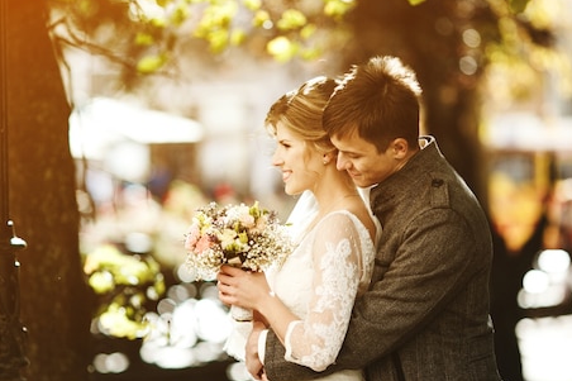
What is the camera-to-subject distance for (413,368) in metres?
8.01

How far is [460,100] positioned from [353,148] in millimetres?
28048

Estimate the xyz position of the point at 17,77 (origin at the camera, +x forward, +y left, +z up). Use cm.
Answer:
(1285, 137, 58)

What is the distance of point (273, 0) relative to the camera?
2856cm

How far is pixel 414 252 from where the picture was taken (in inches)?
310

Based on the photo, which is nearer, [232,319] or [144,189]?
[232,319]

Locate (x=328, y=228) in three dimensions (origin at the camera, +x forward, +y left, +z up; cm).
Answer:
(809, -14, -12)

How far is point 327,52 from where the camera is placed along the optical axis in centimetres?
3674

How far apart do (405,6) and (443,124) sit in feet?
8.10

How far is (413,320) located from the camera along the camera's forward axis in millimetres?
7800

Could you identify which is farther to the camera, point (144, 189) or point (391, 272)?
point (144, 189)

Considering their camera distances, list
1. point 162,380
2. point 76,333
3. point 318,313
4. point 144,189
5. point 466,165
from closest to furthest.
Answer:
point 318,313 < point 76,333 < point 162,380 < point 466,165 < point 144,189

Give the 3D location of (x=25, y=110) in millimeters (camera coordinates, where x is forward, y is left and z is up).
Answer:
(12796, 1323, 406)

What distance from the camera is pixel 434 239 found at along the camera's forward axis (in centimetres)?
785

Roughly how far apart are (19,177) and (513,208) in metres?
45.0

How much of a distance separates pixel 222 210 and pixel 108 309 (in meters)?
5.12

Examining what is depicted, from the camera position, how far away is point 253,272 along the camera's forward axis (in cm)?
833

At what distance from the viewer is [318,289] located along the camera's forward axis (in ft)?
26.0

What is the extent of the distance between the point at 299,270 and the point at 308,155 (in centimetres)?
38

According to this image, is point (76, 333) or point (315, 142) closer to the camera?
point (315, 142)

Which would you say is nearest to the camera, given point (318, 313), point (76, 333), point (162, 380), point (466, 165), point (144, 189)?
point (318, 313)

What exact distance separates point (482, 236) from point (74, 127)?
1917 cm

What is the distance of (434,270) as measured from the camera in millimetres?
7795
